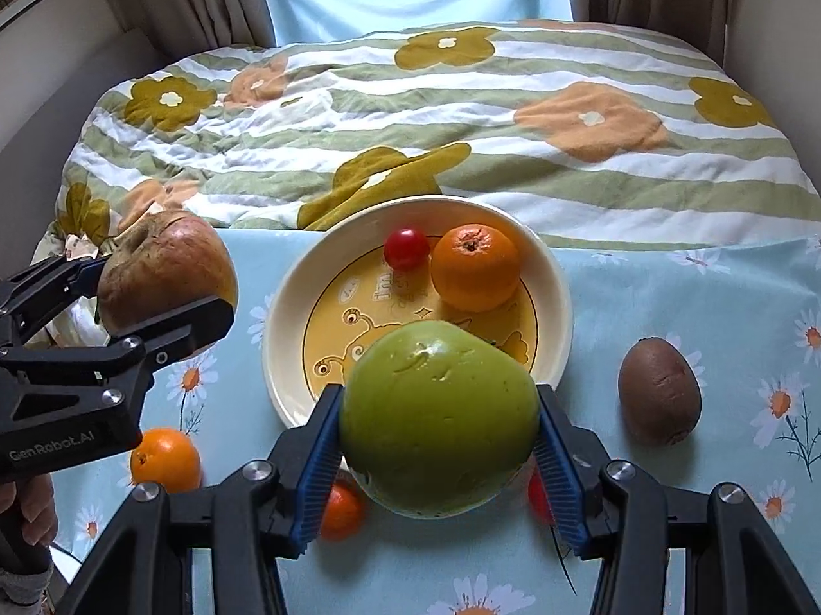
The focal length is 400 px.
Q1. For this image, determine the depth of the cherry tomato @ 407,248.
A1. about 27.7 centimetres

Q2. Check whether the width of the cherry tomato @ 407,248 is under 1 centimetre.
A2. no

